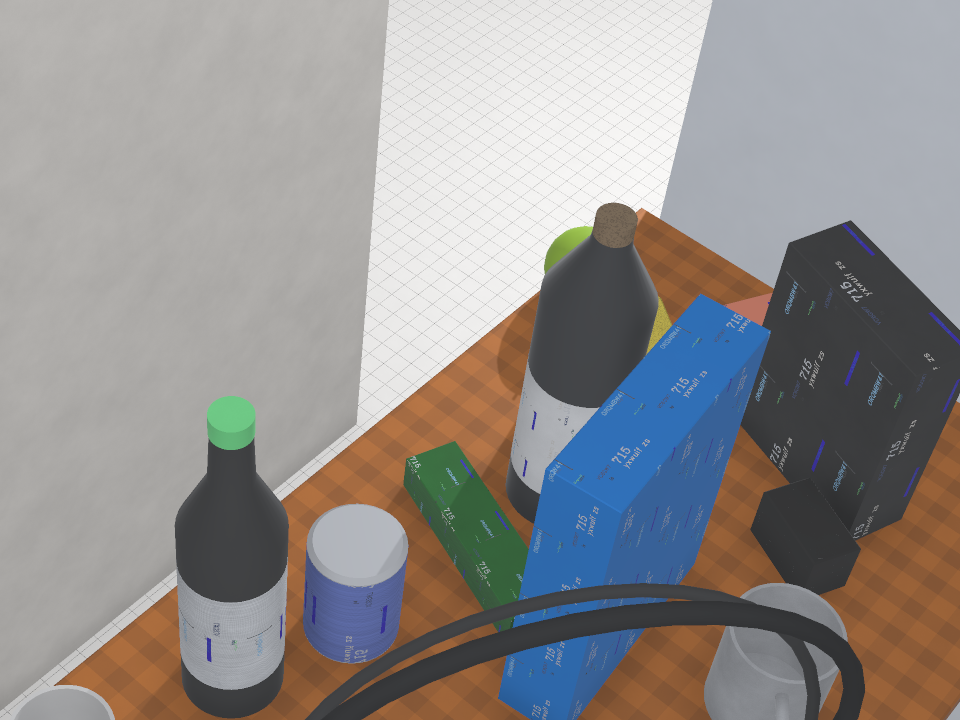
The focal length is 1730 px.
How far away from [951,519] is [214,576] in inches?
26.15

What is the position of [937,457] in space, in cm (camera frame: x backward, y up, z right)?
(-151.6, -8.6, 40.2)

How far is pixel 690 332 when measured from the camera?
1196mm

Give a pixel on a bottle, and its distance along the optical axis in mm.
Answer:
(232, 574), 1138 mm

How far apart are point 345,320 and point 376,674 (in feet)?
3.516

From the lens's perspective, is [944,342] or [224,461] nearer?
[224,461]

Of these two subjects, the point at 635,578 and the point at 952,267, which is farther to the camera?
the point at 952,267

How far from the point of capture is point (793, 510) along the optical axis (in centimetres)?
138.9

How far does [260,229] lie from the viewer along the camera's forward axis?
184.0cm

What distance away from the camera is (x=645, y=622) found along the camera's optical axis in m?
0.951

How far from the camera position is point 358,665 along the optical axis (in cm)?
131.3

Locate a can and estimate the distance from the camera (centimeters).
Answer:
[354, 582], 123.4 centimeters

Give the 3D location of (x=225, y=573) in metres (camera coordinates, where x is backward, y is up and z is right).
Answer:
(-1.137, -0.141, -0.168)

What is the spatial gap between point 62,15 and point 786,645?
77.2cm

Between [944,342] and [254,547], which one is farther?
[944,342]

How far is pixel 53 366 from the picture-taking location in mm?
1676

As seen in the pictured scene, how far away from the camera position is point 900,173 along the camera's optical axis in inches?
61.11

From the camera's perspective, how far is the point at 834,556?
136.3 centimetres

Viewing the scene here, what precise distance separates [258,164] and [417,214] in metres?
0.827
